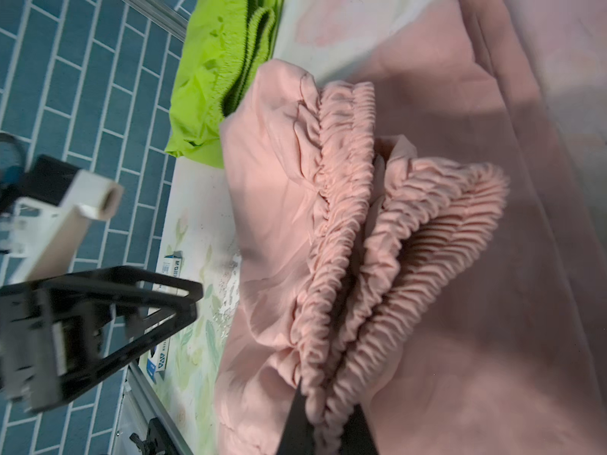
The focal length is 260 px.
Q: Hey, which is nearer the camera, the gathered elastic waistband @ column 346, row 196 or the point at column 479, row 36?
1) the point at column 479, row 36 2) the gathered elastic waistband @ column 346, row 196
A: 2) the gathered elastic waistband @ column 346, row 196
